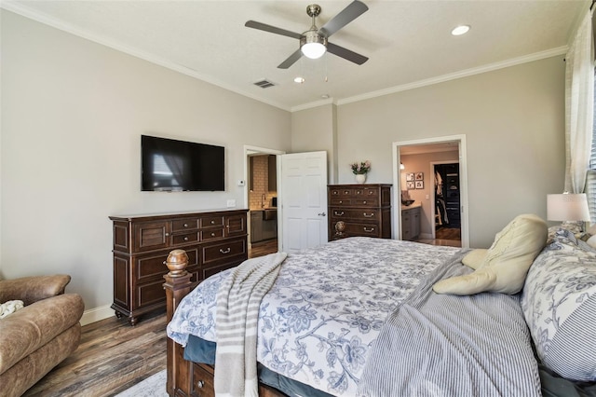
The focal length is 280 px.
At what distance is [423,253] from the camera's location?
2.30m

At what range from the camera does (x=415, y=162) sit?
8211 millimetres

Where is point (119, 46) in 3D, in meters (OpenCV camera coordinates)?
(-1.98, -1.69, 3.11)

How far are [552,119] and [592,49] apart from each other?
1.23m

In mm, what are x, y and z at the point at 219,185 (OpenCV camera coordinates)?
(-1163, -186, 4129)

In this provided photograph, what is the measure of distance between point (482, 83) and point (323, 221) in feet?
10.1

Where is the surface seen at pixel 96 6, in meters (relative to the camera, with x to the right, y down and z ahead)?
(-1.81, -1.72, 2.51)

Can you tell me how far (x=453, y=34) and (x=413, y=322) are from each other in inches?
127

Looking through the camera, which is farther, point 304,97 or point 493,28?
point 304,97

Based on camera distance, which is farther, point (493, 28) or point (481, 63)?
point (481, 63)

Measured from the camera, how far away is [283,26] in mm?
2834

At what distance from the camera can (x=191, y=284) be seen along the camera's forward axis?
1.73 m

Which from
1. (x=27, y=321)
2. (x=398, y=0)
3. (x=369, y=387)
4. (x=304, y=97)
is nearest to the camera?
(x=369, y=387)

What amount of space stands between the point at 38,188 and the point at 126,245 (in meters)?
0.91

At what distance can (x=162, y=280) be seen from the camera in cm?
301

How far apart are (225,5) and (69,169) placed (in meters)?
2.19

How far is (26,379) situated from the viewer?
1719 mm

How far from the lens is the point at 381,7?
8.34 feet

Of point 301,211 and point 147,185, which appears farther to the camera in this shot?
point 301,211

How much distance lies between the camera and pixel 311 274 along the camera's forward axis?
174 centimetres

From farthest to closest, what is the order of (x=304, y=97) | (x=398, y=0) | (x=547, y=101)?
(x=304, y=97) > (x=547, y=101) > (x=398, y=0)

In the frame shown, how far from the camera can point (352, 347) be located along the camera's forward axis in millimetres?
1006

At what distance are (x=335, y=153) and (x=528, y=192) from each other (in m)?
2.86
